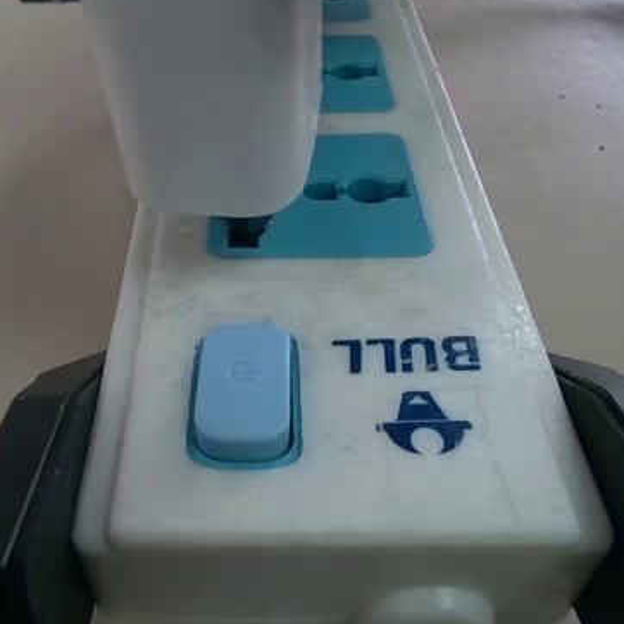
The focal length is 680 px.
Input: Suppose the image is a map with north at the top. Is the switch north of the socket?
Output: no
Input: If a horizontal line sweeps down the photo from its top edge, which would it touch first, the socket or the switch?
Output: the socket
